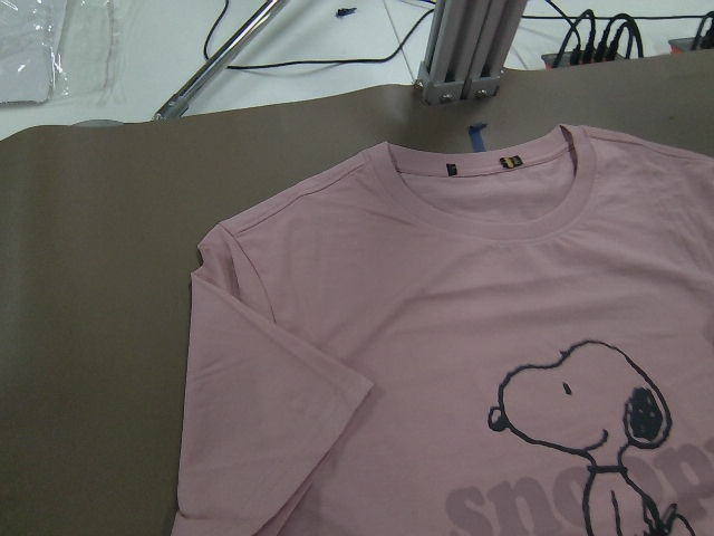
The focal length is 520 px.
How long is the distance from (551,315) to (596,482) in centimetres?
11.3

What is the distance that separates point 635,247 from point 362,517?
286 millimetres

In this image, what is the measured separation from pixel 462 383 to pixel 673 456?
0.141 m

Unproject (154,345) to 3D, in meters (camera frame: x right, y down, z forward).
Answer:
(-0.138, 0.051, 0.352)

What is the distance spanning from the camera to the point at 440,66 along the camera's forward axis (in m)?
0.422

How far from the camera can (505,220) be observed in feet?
1.345

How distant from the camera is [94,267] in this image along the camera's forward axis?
0.376 metres

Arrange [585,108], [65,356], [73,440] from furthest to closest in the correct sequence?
[585,108] > [65,356] > [73,440]

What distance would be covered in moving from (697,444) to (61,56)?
29.03 inches

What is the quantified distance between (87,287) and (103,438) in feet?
0.356

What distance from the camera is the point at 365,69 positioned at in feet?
2.069

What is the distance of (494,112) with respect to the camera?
1.509ft

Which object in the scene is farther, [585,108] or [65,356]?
[585,108]

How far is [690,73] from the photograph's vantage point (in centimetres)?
49.6

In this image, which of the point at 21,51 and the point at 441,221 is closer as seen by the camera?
the point at 441,221

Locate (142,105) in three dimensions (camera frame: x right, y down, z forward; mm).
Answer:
(-244, -187, 588)

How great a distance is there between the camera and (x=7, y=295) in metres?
0.362

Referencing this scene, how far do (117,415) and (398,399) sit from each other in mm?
180

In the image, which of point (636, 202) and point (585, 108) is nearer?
point (636, 202)

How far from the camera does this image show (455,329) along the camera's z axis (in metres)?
0.365

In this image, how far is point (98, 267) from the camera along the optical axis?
1.232ft

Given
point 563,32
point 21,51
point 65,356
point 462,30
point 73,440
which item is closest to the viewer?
point 73,440

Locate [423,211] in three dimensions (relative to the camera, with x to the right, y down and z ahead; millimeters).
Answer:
(52, -47, 410)
